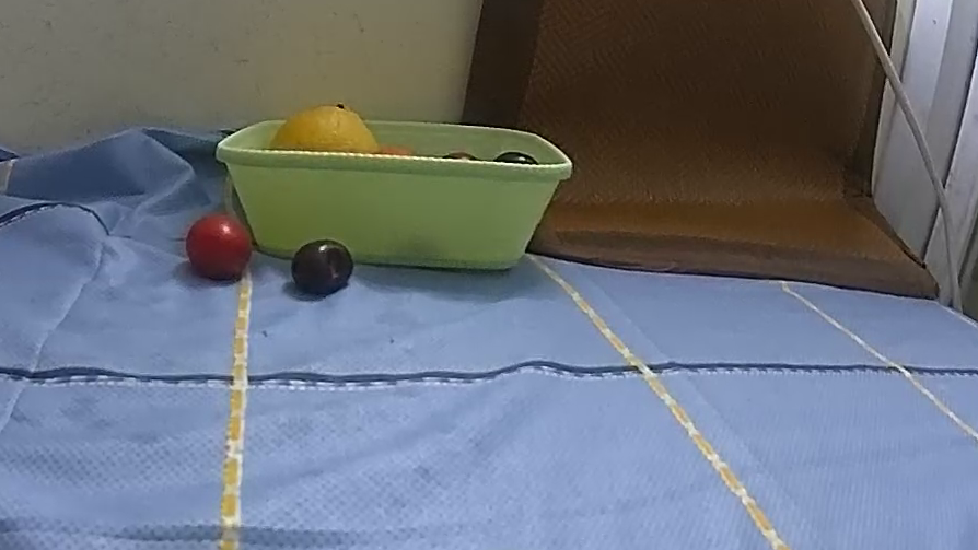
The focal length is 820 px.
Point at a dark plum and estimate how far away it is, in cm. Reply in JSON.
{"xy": [322, 267], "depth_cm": 33.8}
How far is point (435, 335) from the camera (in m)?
0.318
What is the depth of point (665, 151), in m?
0.540
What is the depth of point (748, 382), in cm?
31.2
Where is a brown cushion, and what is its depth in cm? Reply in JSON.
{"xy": [700, 75], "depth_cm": 51.8}
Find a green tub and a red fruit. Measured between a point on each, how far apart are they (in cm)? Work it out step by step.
Green tub: pixel (394, 207), depth: about 36.7 cm
Red fruit: pixel (218, 245), depth: about 34.2 cm
Gap across the image: about 7.9 cm
Depth gap = 36.7 - 34.2 = 2.5 cm
Total distance = sqrt(gap across the image^2 + depth gap^2) = sqrt(7.9^2 + 2.5^2) = 8.3 cm
